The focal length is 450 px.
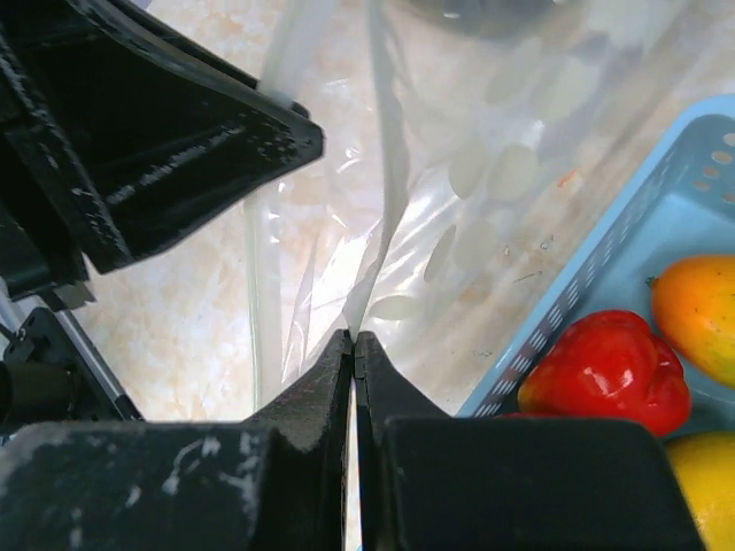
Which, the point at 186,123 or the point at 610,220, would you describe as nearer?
the point at 186,123

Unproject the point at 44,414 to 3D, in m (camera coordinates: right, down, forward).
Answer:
(-0.274, 0.115, 0.377)

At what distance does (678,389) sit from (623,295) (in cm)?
7.1

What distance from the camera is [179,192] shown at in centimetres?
13.9

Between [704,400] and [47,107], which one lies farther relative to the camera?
[704,400]

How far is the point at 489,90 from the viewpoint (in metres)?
0.318

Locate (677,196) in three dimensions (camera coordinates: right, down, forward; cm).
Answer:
(18.0, -4.8, 25.9)

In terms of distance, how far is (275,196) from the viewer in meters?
0.375

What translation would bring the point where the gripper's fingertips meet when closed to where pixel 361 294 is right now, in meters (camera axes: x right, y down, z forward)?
(-0.001, -0.009, 0.179)

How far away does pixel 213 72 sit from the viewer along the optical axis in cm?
12.6

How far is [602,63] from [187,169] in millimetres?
282

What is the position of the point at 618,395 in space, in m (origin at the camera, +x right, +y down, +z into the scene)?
(0.116, 0.054, 0.206)

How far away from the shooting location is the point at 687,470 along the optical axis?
0.634 ft

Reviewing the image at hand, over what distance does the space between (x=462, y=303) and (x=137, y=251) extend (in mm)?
213

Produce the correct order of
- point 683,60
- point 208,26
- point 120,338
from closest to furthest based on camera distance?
point 683,60 < point 120,338 < point 208,26

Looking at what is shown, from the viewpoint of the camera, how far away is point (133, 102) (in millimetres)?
115

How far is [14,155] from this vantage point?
10.8 cm

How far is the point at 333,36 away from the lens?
38.4 centimetres

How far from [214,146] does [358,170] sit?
0.722 feet

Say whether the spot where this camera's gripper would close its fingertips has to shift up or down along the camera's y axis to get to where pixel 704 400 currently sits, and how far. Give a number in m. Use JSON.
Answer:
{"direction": "down", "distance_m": 0.045}

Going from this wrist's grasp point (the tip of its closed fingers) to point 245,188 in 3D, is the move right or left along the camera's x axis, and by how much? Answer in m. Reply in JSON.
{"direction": "left", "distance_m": 0.038}

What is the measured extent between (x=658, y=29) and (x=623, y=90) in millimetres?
43

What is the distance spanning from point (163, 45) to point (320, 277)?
0.239 metres

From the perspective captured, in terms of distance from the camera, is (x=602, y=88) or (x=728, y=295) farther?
(x=602, y=88)

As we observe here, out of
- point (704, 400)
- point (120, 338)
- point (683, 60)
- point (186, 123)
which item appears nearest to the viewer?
point (186, 123)

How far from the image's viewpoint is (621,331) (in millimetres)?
211

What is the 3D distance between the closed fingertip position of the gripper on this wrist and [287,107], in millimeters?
84
